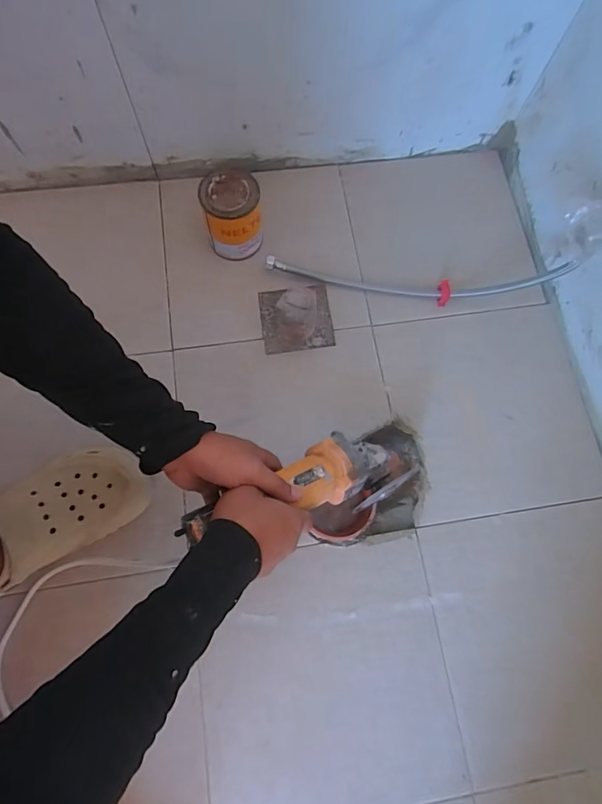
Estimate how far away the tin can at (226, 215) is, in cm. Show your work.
Edge pixels: (231, 170), (231, 261)
True size ≈ 13.1 cm
Size in pixels = 261 - 170 = 91 px
Focal length ≈ 440 px
Distance from the camera = focal length · true size / size in pixels = 440 · 13.1 / 91 = 63.3 cm
